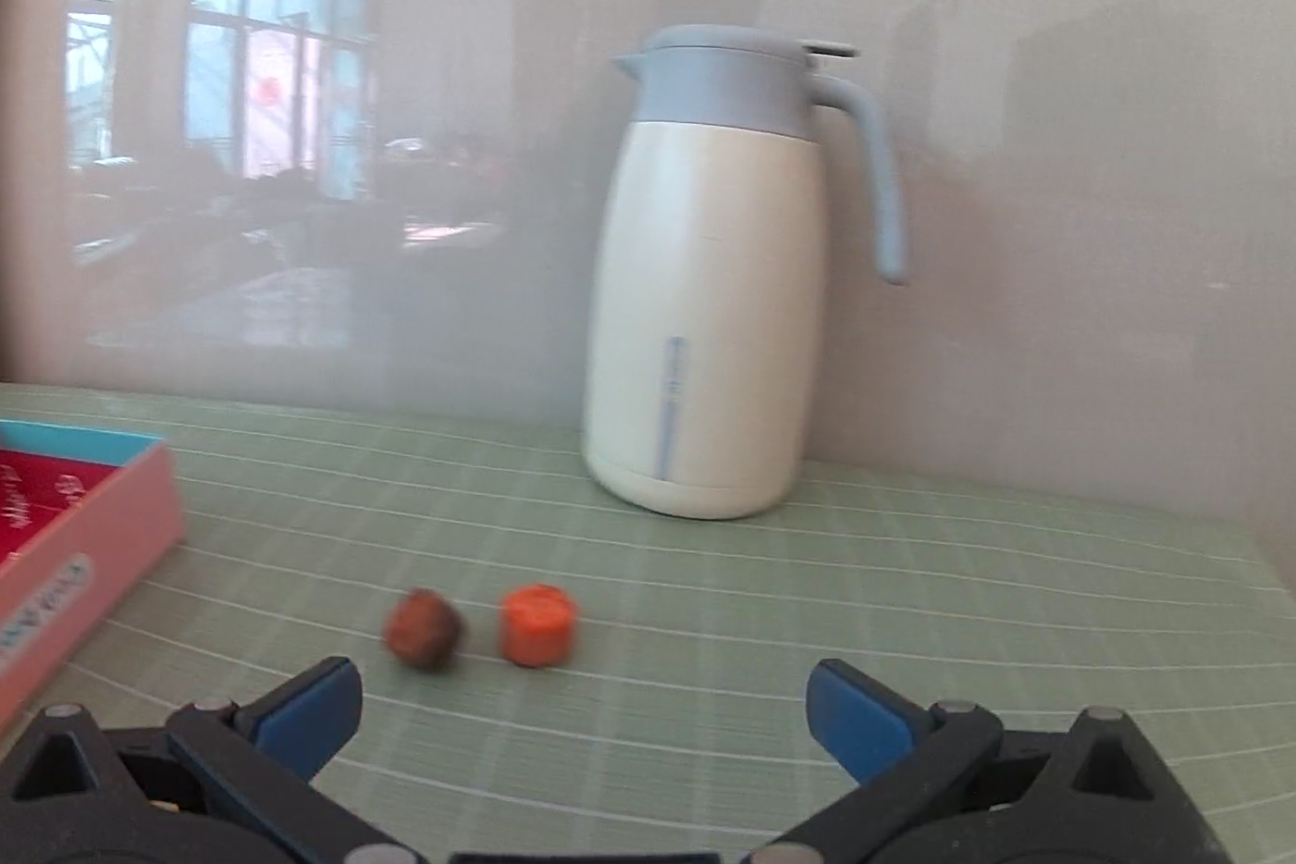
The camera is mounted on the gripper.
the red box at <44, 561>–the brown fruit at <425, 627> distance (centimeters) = 16.8
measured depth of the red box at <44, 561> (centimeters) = 21.8
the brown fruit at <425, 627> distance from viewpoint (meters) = 0.249
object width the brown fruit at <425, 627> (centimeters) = 2.9
